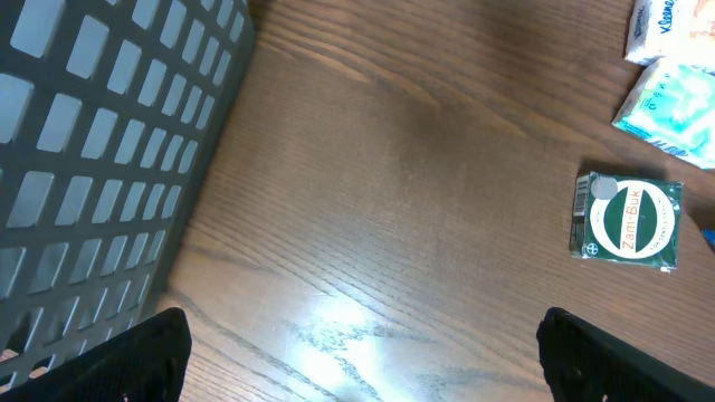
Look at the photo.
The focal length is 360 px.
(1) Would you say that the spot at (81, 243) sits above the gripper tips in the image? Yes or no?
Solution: Yes
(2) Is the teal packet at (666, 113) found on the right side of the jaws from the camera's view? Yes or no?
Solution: Yes
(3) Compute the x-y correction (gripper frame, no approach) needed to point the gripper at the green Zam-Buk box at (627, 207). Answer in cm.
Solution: 19.1 cm right, 4.4 cm down
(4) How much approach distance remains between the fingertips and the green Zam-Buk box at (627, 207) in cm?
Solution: ~15.8 cm
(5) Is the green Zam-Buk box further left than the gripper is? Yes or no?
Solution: No
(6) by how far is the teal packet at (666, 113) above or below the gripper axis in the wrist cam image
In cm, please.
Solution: 1.7 cm up
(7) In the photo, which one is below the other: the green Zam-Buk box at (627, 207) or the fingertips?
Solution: The fingertips
